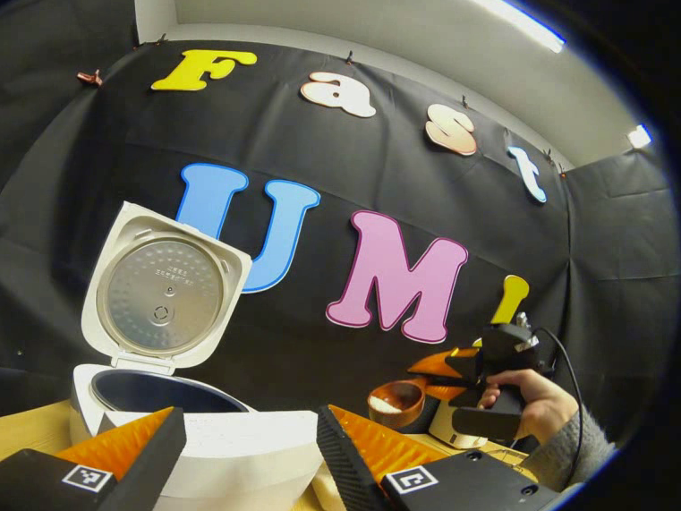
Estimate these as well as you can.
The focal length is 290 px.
From the viewpoint of this photo, point (x=152, y=425) is 89 millimetres away.
In camera coordinates, point (x=19, y=336) has a depth of 321 millimetres.
A string stretched from point (x=98, y=290) to point (x=152, y=425) would measure 288 millimetres.
When point (x=63, y=367) and point (x=119, y=344) are compared by camera distance, the farther is point (x=63, y=367).
Point (x=319, y=183) has a depth from the camera of 683 millimetres.
Checking point (x=98, y=290) against point (x=131, y=151), the one with less depth is point (x=98, y=290).
